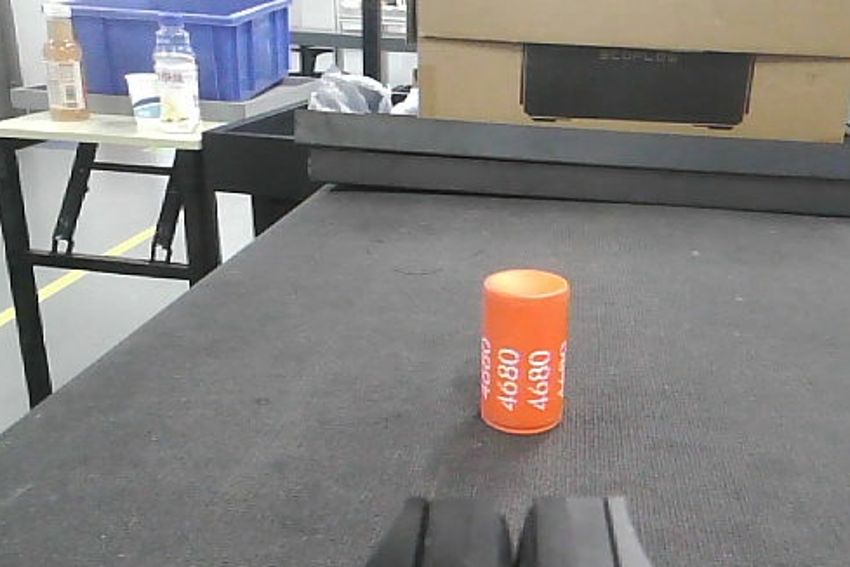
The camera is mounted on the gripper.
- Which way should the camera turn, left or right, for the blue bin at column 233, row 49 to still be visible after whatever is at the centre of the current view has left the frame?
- left
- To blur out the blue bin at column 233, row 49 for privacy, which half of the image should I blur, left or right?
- left
